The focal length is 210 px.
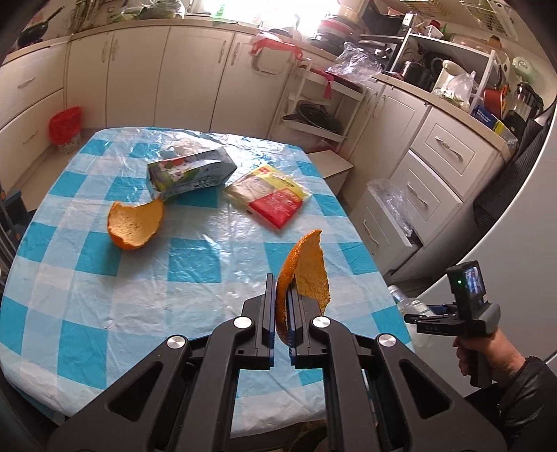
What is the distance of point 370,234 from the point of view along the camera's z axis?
78.4cm

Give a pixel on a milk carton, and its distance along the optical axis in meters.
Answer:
(190, 172), 0.234 meters

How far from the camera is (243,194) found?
29.2 cm

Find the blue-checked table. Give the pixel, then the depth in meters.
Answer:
(195, 264), 0.207 meters

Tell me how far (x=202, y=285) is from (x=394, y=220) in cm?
70.6

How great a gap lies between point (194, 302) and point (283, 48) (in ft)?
3.680

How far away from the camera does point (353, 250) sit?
29.4cm

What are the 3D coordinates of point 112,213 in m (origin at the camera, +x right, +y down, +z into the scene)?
(-0.171, -0.013, 0.175)

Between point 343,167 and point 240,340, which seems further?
point 343,167

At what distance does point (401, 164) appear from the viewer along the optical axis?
74.7cm

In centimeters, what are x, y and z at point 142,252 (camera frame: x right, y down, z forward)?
(-14.1, 2.8, 19.3)

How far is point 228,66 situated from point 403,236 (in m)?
1.167

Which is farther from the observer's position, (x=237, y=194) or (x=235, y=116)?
(x=235, y=116)

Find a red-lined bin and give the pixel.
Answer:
(66, 127)

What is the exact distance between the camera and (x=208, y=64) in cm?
87.3

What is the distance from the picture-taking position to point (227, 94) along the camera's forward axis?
3.378 ft

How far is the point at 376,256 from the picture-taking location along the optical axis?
0.744 meters

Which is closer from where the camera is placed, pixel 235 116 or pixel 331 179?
pixel 331 179

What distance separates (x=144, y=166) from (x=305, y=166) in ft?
1.027

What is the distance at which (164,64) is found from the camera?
0.802m
